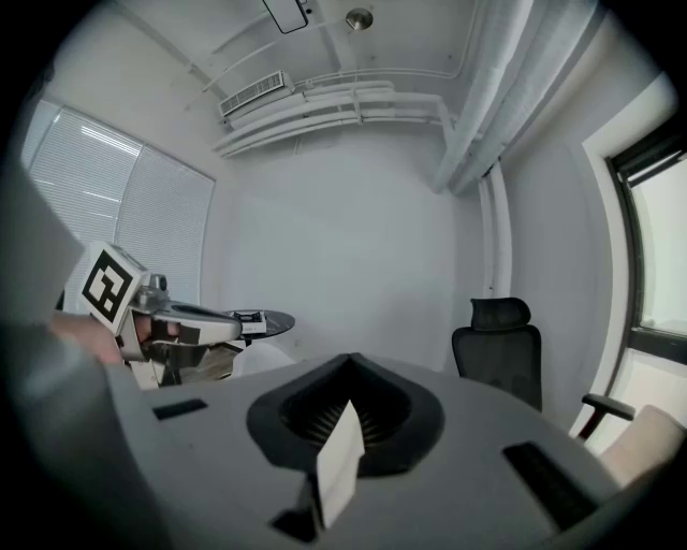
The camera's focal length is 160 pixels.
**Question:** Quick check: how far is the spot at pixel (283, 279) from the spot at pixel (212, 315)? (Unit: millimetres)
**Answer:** 1640

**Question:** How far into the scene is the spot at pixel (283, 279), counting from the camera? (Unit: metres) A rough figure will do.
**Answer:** 1.74

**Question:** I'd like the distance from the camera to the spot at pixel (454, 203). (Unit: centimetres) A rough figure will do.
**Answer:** 140

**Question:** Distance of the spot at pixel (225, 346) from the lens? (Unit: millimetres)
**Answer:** 1894

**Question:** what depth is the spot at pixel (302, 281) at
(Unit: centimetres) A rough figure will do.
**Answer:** 170

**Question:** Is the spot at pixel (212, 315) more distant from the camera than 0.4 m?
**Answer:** no

